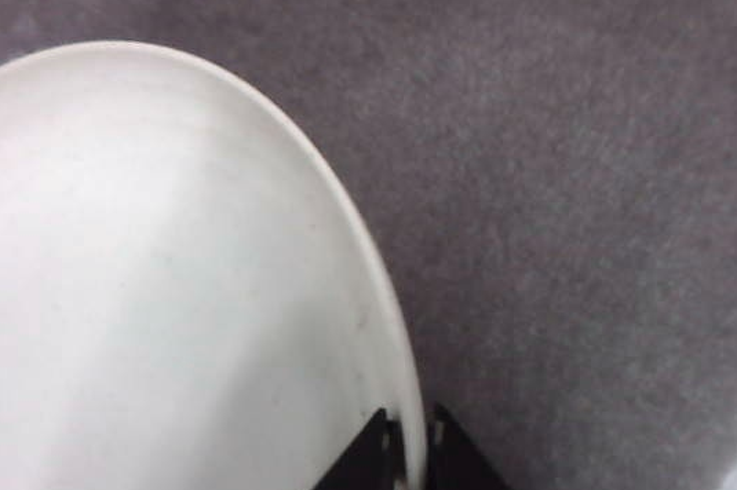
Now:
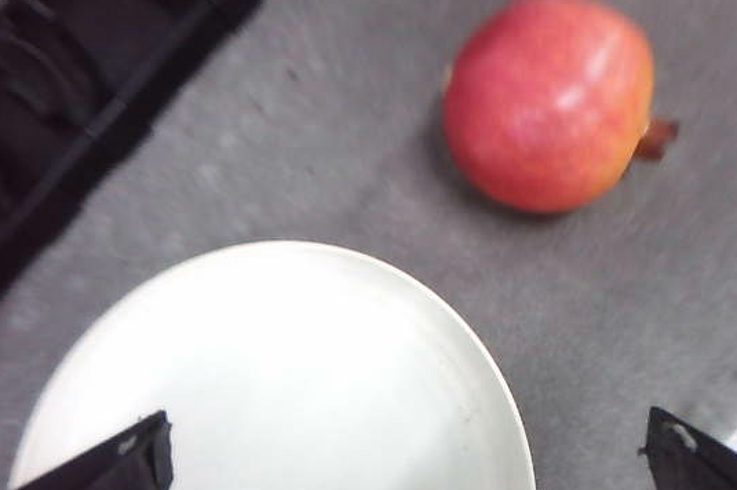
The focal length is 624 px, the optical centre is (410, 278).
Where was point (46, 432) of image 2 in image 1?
out of view
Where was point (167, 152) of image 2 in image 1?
out of view
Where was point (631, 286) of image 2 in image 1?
[646, 9]
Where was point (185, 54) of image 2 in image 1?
out of view
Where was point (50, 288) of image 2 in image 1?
out of view
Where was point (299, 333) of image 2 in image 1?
[110, 207]
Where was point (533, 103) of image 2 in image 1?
out of view
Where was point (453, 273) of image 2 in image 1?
[334, 58]
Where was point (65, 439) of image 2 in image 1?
out of view
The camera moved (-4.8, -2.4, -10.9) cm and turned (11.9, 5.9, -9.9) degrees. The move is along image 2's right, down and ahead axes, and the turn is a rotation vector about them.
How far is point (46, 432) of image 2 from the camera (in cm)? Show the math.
Same point in image 1: out of view, so can't triangulate
Estimated depth ≈ 25.8 cm
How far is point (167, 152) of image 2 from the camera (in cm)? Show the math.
Same point in image 1: out of view, so can't triangulate
Estimated depth ≈ 31.6 cm
